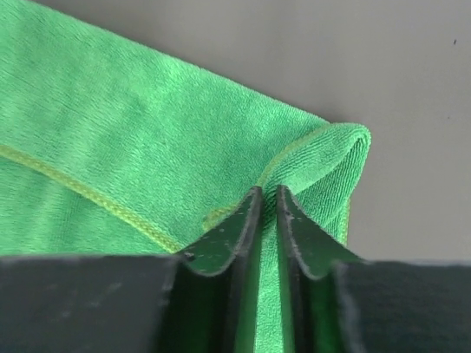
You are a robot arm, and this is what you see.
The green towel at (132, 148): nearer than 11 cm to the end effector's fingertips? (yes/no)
yes
